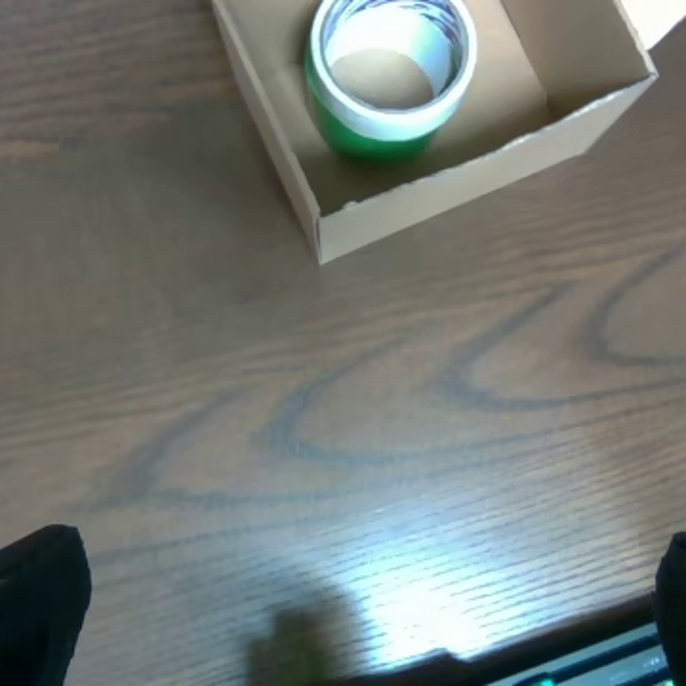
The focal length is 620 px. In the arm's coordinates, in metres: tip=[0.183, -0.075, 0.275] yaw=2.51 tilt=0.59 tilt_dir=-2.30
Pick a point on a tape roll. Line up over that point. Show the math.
Tape roll: at (422, 29)
Going straight down, the gripper lands at: (334, 460)
Error right in the image ≈ 0.047 m
Error up in the image ≈ 0.252 m
Image right, in the arm's axes = (cos(yaw), sin(yaw)) = (cos(2.51), sin(2.51)) = (-0.807, 0.590)
Image up, in the arm's axes = (-sin(yaw), cos(yaw)) = (-0.590, -0.807)
Move = error right * image right + error up * image up = 0.047 * (-0.807, 0.590) + 0.252 * (-0.590, -0.807) = (-0.187, -0.176) m
Target = tip + move = (0.183, -0.075) + (-0.187, -0.176) = (-0.004, -0.251) m
Length of the move = sqrt((-0.187)^2 + (-0.176)^2) = 0.257 m
Lined up already (within 0.02 m)? 0.257 >= 0.02, so no
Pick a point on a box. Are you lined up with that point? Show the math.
Box: at (564, 73)
Going straight down, the gripper lands at: (334, 460)
Error right in the image ≈ 0.140 m
Error up in the image ≈ 0.241 m
Image right, in the arm's axes = (cos(yaw), sin(yaw)) = (cos(2.51), sin(2.51)) = (-0.807, 0.590)
Image up, in the arm's axes = (-sin(yaw), cos(yaw)) = (-0.590, -0.807)
Move = error right * image right + error up * image up = 0.140 * (-0.807, 0.590) + 0.241 * (-0.590, -0.807) = (-0.255, -0.112) m
Target = tip + move = (0.183, -0.075) + (-0.255, -0.112) = (-0.072, -0.187) m
Length of the move = sqrt((-0.255)^2 + (-0.112)^2) = 0.279 m
Lined up (within 0.02 m)? 0.279 >= 0.02, so no
